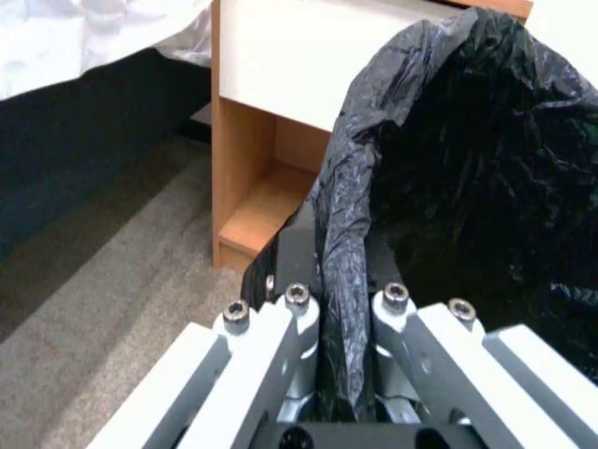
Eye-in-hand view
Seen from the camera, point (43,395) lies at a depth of 43.6 centimetres.
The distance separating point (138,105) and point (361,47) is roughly 34.8 centimetres.
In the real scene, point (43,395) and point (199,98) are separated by 46.6 centimetres, point to point.
